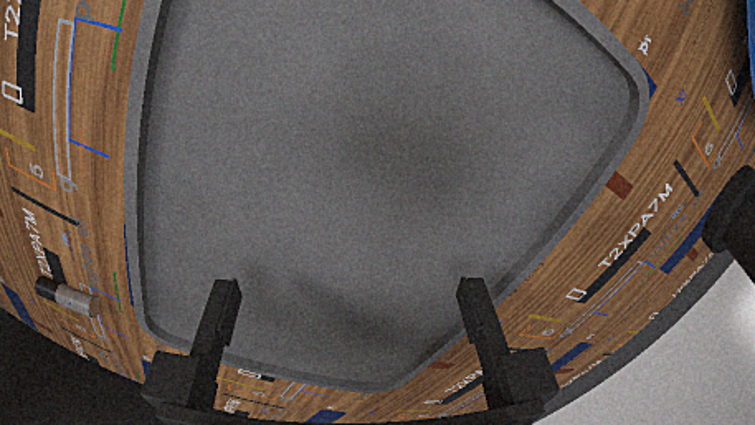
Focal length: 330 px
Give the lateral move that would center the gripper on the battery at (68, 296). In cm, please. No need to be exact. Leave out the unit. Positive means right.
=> -22
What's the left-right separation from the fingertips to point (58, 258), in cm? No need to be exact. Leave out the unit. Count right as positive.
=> -22
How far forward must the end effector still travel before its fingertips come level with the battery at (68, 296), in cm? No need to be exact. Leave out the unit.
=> 2
